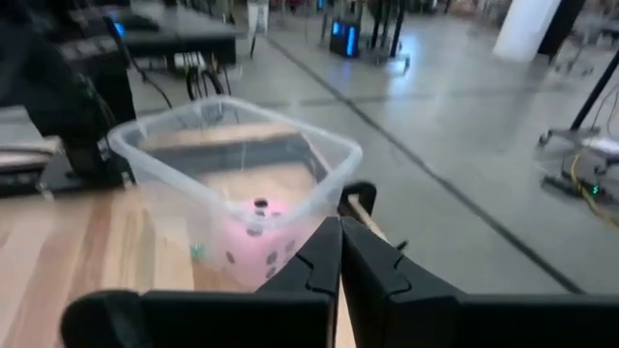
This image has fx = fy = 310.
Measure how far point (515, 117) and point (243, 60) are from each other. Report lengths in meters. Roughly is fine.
Taking depth into account, point (515, 117) and point (243, 60) are 3.32 m apart.
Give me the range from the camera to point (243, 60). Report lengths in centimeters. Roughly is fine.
Point (243, 60) appears at a camera distance of 415 cm.
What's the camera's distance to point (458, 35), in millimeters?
In camera coordinates, point (458, 35) has a depth of 6298 mm.
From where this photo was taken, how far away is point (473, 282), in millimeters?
The depth of point (473, 282) is 1489 mm.
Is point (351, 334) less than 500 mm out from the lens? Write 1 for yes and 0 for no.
1
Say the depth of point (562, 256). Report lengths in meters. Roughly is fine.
Relative to the camera, point (562, 256) sits at a depth of 1.69 m.
